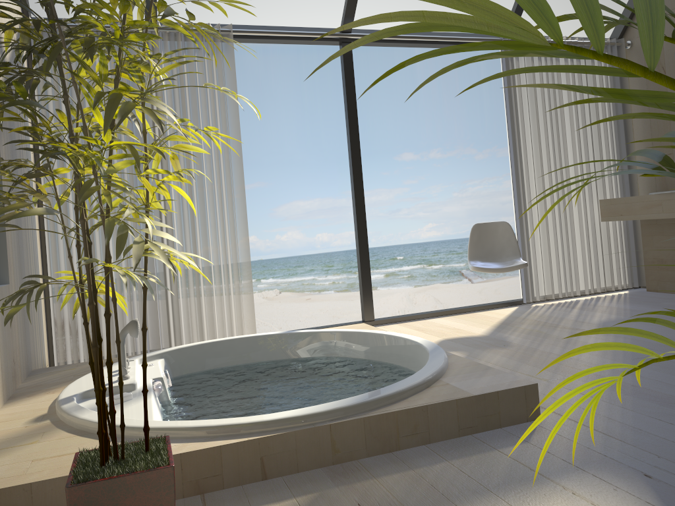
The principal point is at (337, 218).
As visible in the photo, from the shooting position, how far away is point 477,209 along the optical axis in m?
14.9

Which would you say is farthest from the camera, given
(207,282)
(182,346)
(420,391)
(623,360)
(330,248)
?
(330,248)

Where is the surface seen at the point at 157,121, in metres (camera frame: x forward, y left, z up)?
(1.01, 0.31, 0.17)

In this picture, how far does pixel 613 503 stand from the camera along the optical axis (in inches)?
55.3

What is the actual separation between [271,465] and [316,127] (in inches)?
524

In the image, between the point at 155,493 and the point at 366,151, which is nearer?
the point at 155,493

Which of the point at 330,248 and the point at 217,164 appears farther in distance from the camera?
the point at 330,248

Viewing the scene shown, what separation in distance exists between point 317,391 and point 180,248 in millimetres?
1571

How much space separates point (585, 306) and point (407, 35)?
2362mm

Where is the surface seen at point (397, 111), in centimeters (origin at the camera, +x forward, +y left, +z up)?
(1491, -154, 272)

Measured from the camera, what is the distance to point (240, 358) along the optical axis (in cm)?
320

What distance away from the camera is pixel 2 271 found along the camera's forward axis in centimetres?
258

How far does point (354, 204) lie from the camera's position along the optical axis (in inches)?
164

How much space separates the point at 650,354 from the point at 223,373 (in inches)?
105

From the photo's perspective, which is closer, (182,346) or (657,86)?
(182,346)

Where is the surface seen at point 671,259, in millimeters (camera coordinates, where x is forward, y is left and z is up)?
(4508, -2579, -319)

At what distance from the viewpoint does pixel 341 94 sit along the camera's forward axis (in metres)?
14.8

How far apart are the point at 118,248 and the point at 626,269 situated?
183 inches

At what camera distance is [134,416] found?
202 centimetres

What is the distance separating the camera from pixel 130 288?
3530mm

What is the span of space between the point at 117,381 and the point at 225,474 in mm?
964

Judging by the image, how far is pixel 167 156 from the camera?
143 inches

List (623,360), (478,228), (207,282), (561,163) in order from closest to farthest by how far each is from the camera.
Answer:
(623,360)
(207,282)
(478,228)
(561,163)
